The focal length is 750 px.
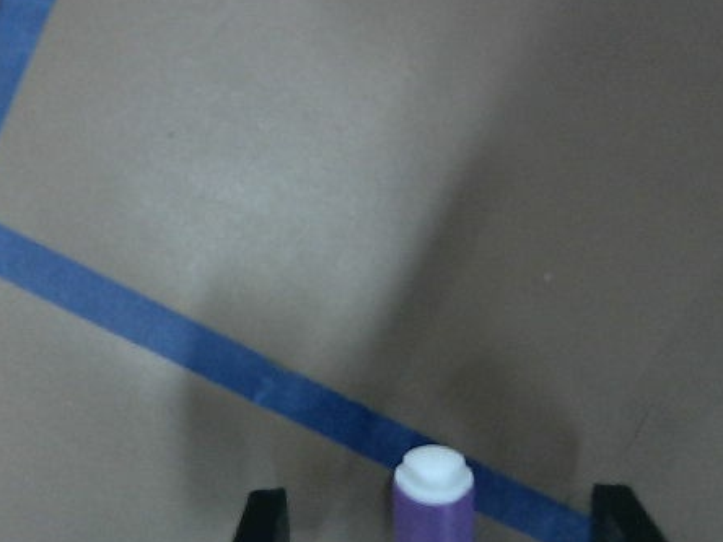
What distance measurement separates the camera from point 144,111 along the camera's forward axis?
0.141 m

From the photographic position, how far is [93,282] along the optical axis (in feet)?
0.492

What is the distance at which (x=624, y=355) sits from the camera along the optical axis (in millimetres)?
149

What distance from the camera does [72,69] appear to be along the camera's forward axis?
140 mm

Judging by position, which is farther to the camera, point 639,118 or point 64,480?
point 64,480

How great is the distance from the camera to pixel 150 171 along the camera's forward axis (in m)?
0.144

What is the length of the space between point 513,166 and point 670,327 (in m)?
0.045

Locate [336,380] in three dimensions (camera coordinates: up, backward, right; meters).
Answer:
(-0.022, -0.153, -0.005)

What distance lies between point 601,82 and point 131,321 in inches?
4.00

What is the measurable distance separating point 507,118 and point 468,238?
2.4cm

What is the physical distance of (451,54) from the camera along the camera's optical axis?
136 millimetres

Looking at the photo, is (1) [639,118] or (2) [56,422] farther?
(2) [56,422]

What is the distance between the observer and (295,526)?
6.38 inches

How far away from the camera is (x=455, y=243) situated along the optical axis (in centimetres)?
14.5

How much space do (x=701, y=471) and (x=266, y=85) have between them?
0.117 m

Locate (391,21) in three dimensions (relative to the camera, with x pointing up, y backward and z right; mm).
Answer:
(45, -135, 5)

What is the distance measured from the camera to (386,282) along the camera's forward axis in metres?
0.147

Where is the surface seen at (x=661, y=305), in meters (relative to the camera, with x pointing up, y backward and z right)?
(-0.007, -0.146, 0.059)

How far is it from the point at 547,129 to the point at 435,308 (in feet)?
0.133
